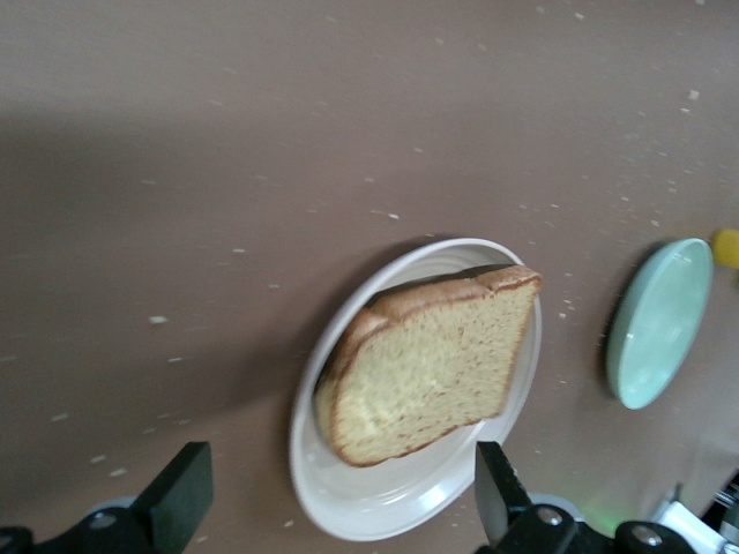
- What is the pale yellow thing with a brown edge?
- A slice of bread
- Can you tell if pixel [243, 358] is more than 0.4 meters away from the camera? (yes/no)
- No.
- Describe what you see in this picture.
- A robot gripper is over a brown speckled surface that holds a piece of bread on a white plate, a small light green dish and part of a yellow object.
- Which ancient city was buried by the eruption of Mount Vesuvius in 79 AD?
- Pompeii
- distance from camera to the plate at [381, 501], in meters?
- 0.291 meters.
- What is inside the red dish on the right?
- The dish is light green, and it's empty.
